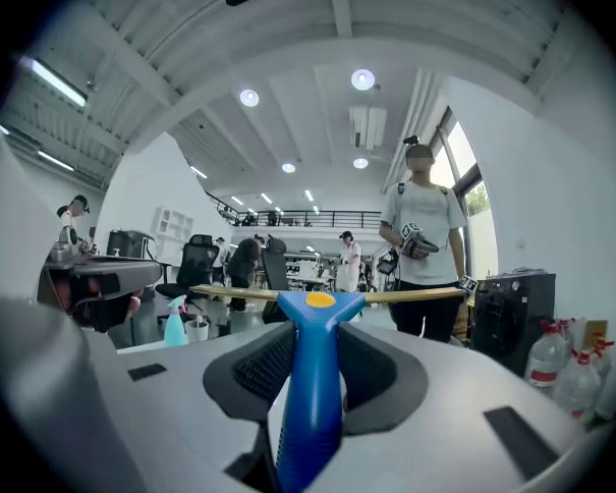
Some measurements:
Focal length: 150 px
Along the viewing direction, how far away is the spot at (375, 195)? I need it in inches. Roughly 248.2 inches from the viewpoint.
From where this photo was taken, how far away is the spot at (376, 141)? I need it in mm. Close to 4254 millimeters.
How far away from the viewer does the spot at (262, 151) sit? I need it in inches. Looks like 244.1 inches.
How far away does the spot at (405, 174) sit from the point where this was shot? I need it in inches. Estimated at 185.2 inches.
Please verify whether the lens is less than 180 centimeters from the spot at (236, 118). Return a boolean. False
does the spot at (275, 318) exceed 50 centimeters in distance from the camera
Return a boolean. True
